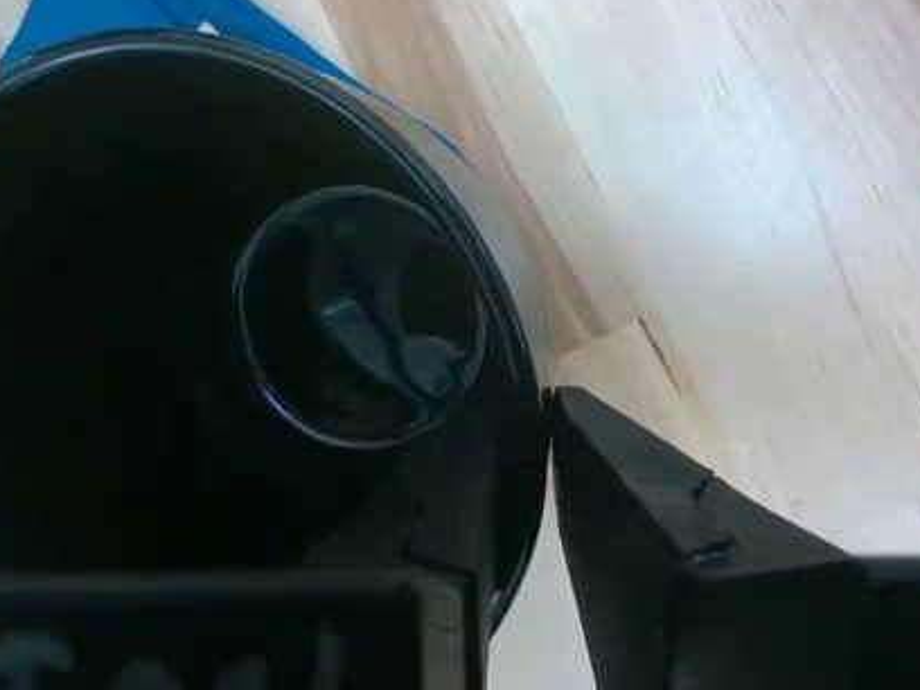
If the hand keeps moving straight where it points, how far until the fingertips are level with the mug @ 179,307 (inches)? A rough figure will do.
2 in ahead.

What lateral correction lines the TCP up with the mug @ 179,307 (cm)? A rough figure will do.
Estimate: 7 cm left.

